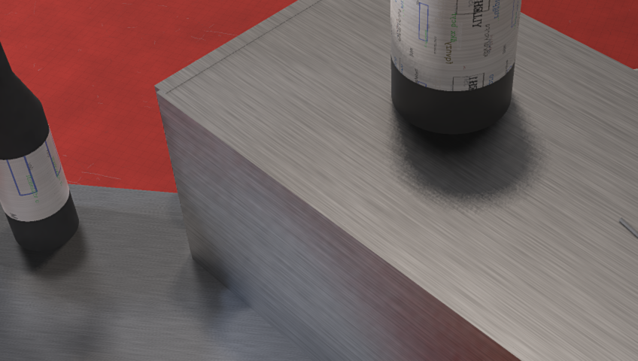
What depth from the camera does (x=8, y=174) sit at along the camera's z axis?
865 mm

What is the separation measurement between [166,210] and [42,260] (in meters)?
0.120

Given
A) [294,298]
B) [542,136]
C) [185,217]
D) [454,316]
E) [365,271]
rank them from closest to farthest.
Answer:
[454,316] < [365,271] < [542,136] < [294,298] < [185,217]

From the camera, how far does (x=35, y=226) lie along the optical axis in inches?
35.89

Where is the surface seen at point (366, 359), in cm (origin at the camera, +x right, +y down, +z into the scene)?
(3.5, 13.1, 75.4)

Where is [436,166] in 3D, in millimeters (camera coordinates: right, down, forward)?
(81, -10, 709)

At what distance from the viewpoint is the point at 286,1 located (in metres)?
1.189

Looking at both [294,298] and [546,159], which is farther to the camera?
[294,298]

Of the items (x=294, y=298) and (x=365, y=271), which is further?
(x=294, y=298)

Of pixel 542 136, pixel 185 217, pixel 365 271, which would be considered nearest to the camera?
pixel 365 271

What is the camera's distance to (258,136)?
2.427ft

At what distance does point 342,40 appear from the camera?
814 millimetres

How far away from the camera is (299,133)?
0.740m

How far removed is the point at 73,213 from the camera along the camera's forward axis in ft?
3.081

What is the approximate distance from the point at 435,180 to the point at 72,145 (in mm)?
469

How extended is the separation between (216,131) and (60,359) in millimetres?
251

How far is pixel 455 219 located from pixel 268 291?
0.684 feet

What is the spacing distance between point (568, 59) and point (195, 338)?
14.73 inches

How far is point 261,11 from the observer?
1.177 meters

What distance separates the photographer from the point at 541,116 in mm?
739

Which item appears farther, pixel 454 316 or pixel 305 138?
pixel 305 138

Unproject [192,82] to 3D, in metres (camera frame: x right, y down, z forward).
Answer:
(-0.097, -0.075, 0.787)

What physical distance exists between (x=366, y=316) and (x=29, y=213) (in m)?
0.345
